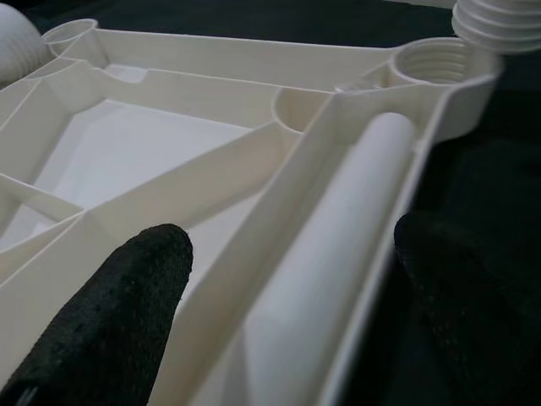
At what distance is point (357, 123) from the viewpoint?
0.18 m

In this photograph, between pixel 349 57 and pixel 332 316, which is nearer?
pixel 332 316

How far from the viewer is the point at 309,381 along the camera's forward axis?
0.327 feet

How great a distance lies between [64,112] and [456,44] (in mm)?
275

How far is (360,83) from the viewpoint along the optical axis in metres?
0.19

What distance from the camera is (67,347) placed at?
0.177ft

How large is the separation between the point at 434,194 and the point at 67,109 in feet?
0.89

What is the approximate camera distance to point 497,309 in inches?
2.45

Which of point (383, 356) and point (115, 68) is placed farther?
point (115, 68)

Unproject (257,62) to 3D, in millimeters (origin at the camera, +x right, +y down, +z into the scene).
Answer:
(-10, -105, 253)

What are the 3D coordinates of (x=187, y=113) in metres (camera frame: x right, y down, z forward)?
(-0.059, -0.064, 0.241)

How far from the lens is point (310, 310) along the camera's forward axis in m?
0.11

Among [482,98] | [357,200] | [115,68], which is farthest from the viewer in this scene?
[115,68]

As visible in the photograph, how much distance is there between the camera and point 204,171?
169 mm

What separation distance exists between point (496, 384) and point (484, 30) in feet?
0.53

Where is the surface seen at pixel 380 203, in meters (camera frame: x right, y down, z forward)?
(0.044, 0.000, 0.136)

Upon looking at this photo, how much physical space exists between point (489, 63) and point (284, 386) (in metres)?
0.18

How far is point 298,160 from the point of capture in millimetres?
156

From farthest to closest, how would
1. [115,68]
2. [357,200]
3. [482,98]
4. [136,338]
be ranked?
[115,68] → [482,98] → [357,200] → [136,338]

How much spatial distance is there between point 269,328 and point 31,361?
6.6cm

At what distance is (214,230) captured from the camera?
0.547 feet

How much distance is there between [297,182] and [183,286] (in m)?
0.08

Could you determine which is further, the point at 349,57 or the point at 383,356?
the point at 349,57
